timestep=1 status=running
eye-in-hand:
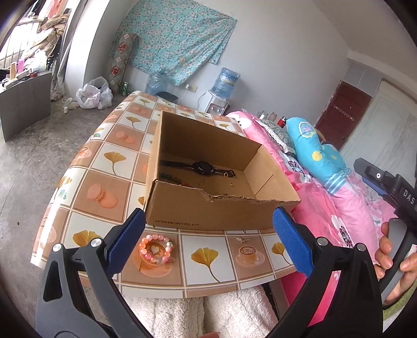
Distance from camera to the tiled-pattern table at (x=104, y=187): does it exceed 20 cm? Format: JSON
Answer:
{"answer": true}
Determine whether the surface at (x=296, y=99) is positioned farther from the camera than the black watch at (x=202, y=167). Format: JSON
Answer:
{"answer": true}
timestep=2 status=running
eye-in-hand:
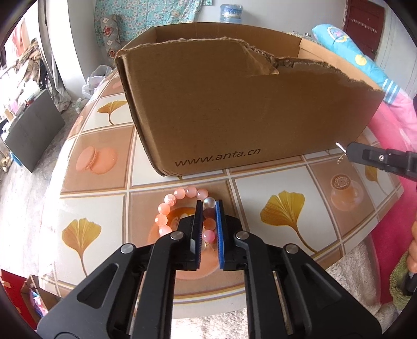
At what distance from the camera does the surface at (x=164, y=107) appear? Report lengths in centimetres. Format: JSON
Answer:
{"answer_cm": 8.4}
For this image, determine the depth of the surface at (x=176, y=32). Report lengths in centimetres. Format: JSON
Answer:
{"answer_cm": 19.1}
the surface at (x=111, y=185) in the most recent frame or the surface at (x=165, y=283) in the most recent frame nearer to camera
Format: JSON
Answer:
{"answer": "surface at (x=165, y=283) in the most recent frame"}
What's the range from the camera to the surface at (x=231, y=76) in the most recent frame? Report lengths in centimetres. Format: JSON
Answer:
{"answer_cm": 7.5}
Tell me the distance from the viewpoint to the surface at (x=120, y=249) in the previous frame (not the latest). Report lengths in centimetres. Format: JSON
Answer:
{"answer_cm": 6.7}
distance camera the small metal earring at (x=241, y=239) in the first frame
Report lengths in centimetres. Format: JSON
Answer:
{"answer_cm": 30.3}
